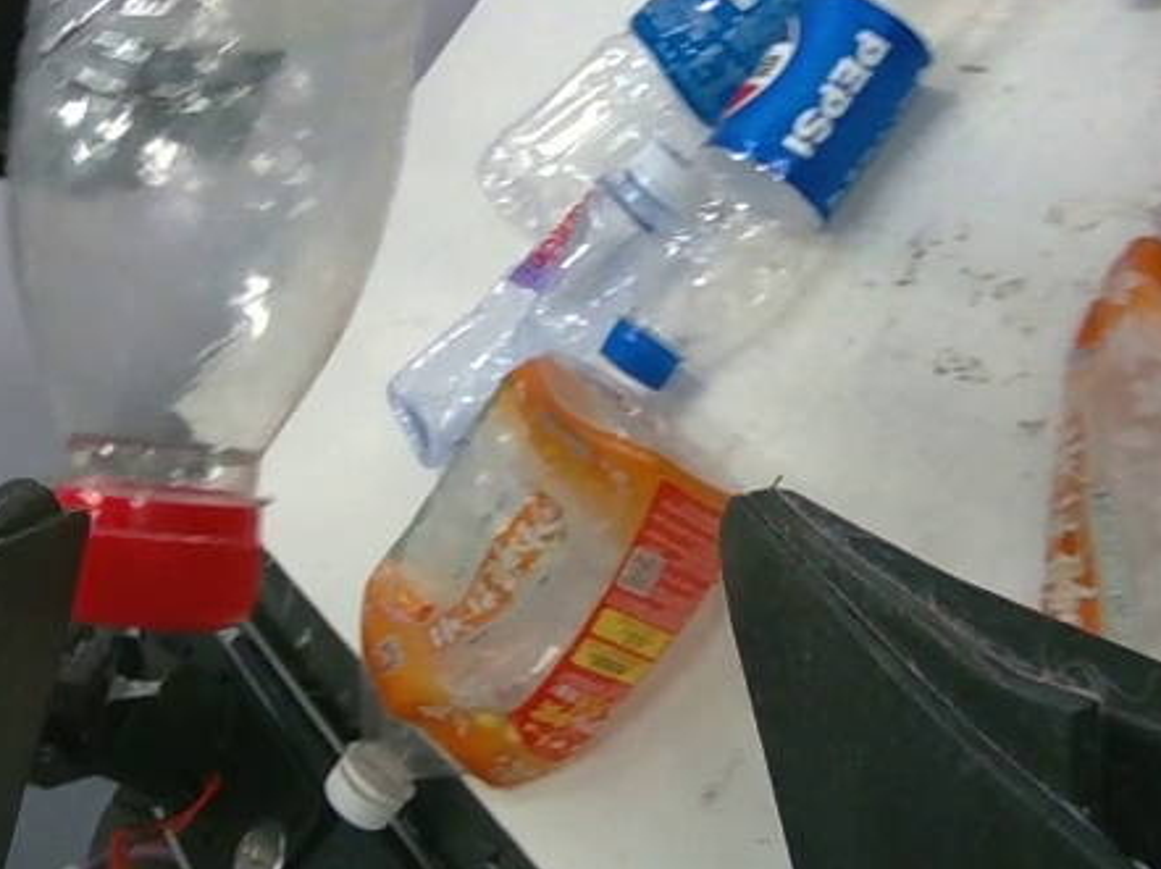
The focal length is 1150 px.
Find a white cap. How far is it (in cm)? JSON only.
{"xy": [369, 783], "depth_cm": 44.5}
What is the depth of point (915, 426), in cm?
38.7
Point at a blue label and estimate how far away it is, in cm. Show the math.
Pixel: (818, 106)
Endpoints: (775, 171), (883, 9)
Size in the image = √((883 - 775)² + (171 - 9)²) = 195 px
Real size ≈ 7.3 cm
Depth = focal length · real size / size in the image = 1150 · 7.3 / 195 = 43.1 cm
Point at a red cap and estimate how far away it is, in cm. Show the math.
Pixel: (177, 555)
Endpoints: (160, 489), (160, 631)
Size in the image = 631 - 489 = 142 px
Real size ≈ 2.0 cm
Depth = focal length · real size / size in the image = 1150 · 2.0 / 142 = 16.2 cm
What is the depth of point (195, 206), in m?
0.155
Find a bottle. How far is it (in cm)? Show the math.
Pixel: (221, 22)
Endpoints: (10, 151), (388, 196)
Size in the image = √((388 - 10)² + (196 - 151)²) = 381 px
Real size ≈ 5.5 cm
Depth = focal length · real size / size in the image = 1150 · 5.5 / 381 = 16.6 cm
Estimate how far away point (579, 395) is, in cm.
42.1
